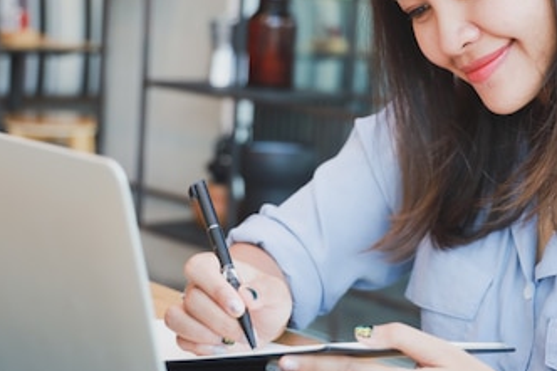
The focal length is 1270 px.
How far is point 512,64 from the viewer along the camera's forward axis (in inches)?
47.3

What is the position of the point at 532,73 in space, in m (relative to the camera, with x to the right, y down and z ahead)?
(0.24, -0.11, 1.20)

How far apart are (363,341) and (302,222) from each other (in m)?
0.55

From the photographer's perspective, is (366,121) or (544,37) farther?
(366,121)

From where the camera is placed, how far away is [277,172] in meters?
3.57

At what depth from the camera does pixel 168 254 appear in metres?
4.28

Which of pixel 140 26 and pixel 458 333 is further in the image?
pixel 140 26

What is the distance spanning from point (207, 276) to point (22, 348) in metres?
0.36

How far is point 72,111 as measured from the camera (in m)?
6.06

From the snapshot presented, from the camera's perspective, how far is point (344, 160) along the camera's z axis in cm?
149

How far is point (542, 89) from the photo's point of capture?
1237 millimetres

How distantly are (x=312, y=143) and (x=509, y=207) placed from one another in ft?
9.46

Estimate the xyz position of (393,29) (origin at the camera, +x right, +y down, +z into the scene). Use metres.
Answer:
(0.13, -0.17, 1.41)

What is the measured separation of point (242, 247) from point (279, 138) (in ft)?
9.65

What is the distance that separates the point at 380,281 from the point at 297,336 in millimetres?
260

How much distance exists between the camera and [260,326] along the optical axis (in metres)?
1.28

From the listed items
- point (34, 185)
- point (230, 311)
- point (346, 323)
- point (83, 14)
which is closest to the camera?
point (34, 185)

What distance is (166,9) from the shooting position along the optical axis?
4700 millimetres

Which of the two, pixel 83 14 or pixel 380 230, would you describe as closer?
pixel 380 230

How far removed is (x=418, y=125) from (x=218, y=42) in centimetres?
279

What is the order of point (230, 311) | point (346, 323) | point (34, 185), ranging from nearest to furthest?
point (34, 185) → point (230, 311) → point (346, 323)

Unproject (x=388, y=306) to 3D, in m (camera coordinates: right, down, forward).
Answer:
(0.29, 0.32, 3.33)

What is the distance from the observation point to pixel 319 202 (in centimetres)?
146
